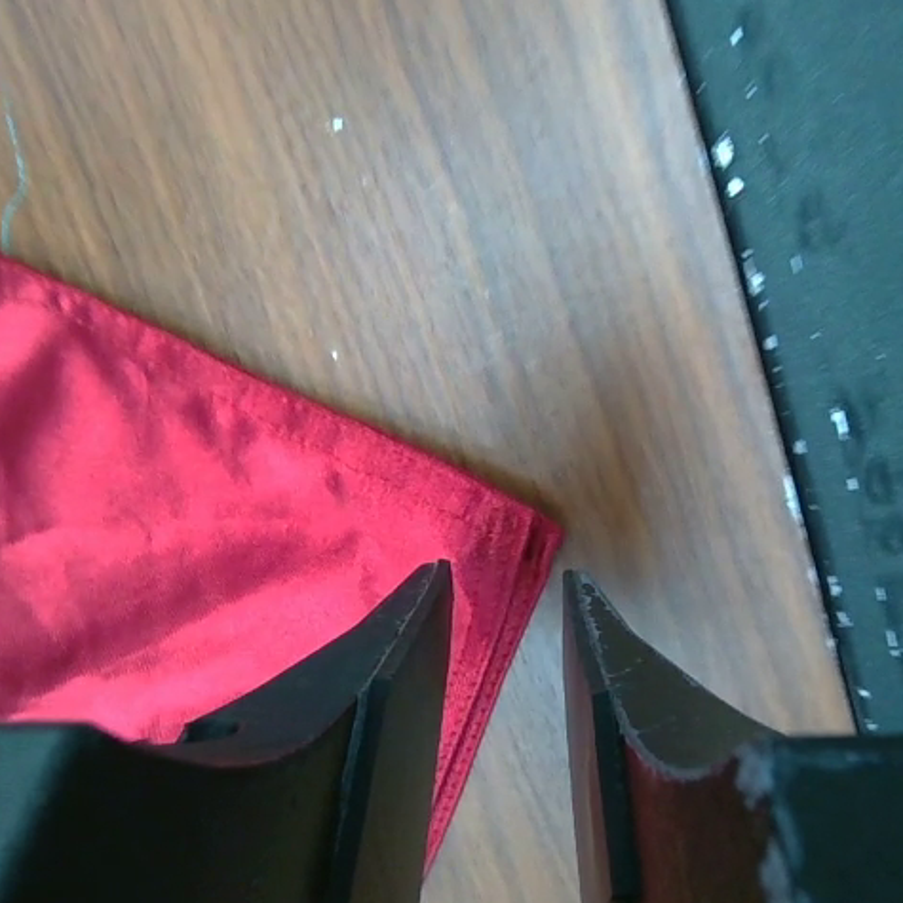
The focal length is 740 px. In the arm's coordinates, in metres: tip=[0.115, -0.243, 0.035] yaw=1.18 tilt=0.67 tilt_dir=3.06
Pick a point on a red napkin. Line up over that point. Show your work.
Red napkin: pixel (156, 527)
Going straight down, the gripper lands at: (530, 551)
Offset right in the picture ≈ -0.096 m
Offset up in the picture ≈ -0.001 m
Picture right, in the arm's axes = (cos(yaw), sin(yaw)) = (cos(1.18), sin(1.18)) = (0.381, 0.925)
Picture up, in the arm's axes = (-sin(yaw), cos(yaw)) = (-0.925, 0.381)
Move = offset right × picture right + offset up × picture up = -0.096 × (0.381, 0.925) + (-0.001) × (-0.925, 0.381) = (-0.036, -0.089) m
New position = tip + move = (0.115, -0.243) + (-0.036, -0.089) = (0.079, -0.332) m
Distance to move = √((-0.036)² + (-0.089)²) = 0.096 m
Already lined up (within 0.02 m)? 0.096 ≥ 0.02, so no
